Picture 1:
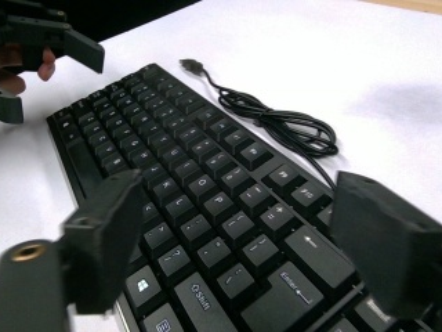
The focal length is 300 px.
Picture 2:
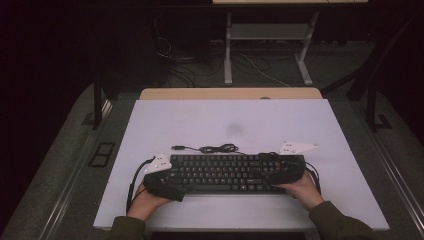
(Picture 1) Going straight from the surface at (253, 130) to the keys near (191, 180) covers 78 mm.
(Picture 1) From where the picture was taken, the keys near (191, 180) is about 194 mm away.
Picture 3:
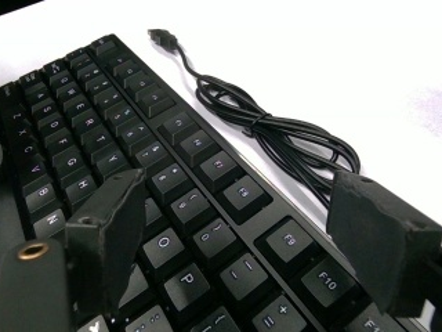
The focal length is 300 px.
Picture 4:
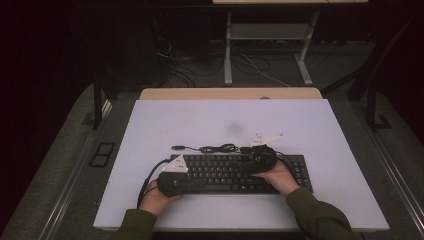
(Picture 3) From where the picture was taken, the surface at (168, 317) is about 106 mm away.
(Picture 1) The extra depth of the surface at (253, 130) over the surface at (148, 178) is 45 mm.
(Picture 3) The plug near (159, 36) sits 246 mm from the camera.
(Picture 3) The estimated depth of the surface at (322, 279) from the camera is 105 mm.
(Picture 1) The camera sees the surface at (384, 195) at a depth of 80 mm.
